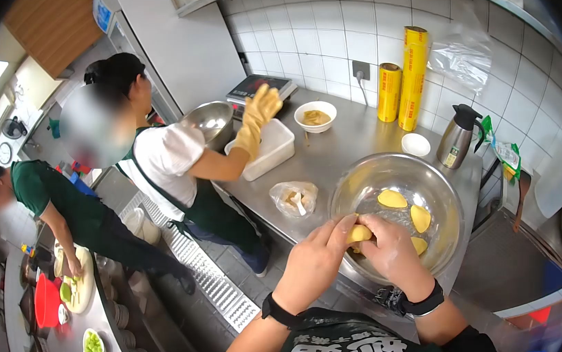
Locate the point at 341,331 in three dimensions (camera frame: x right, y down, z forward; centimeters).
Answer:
(11.5, 28.3, 30.2)

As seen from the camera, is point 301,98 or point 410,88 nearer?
point 410,88

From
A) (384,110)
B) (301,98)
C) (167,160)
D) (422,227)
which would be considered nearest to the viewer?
(167,160)

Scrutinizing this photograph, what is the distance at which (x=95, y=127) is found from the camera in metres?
0.438

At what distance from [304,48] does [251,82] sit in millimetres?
369

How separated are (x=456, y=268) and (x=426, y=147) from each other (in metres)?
0.451

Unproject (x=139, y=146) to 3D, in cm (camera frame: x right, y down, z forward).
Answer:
(-37.7, -8.5, 47.2)

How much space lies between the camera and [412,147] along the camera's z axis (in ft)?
2.255

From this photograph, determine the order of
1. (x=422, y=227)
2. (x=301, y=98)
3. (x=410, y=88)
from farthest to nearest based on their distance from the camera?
(x=301, y=98), (x=410, y=88), (x=422, y=227)

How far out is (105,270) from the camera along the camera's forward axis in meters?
1.124

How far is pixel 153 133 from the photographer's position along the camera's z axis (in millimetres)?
470

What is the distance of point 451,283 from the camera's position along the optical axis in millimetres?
422

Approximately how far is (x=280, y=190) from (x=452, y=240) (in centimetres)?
55.7

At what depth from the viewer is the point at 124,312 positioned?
84.9 centimetres

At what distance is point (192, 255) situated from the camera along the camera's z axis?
1572mm

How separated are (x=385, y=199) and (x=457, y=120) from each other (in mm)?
410

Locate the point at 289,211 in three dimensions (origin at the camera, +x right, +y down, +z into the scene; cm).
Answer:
(2.9, 11.3, 67.0)

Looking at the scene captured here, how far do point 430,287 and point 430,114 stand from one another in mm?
806

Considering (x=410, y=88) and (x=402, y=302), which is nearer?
(x=402, y=302)

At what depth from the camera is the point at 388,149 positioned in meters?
0.944

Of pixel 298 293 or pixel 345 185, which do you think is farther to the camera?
pixel 345 185

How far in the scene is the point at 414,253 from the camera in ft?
0.747

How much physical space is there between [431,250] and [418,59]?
0.637 m
